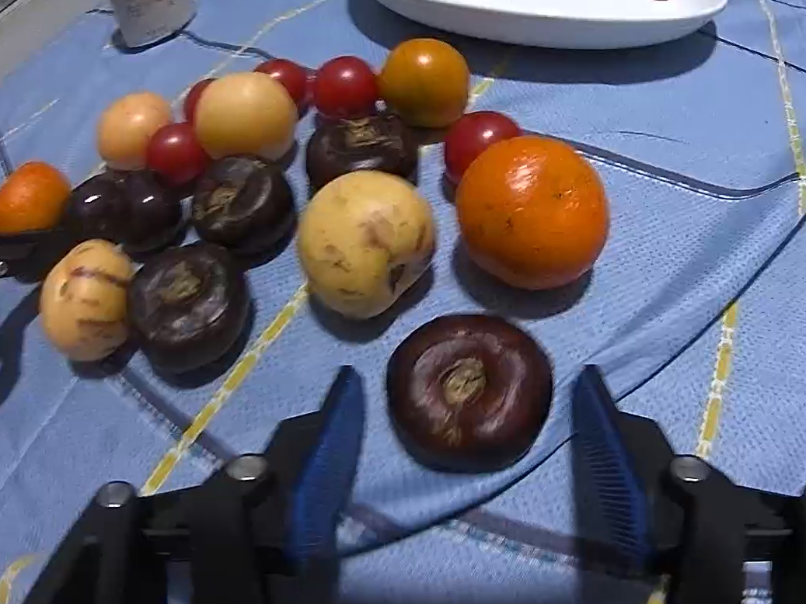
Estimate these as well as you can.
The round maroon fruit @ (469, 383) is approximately 1.6 inches in width.
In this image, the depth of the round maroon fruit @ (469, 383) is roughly 4.4 inches.
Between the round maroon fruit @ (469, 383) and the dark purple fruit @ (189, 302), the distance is 3.3 inches.
